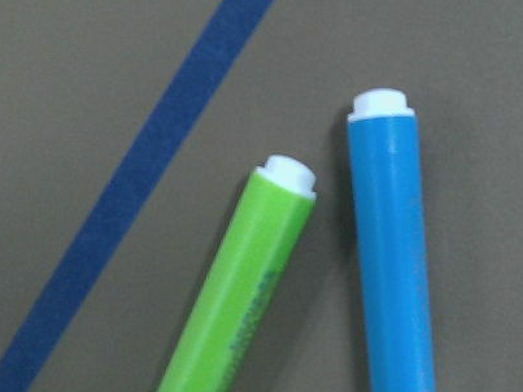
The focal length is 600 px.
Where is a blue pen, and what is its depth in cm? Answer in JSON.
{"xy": [383, 142], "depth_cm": 13.1}
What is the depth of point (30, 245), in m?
0.154
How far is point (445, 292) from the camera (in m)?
0.151
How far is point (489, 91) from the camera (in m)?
0.144
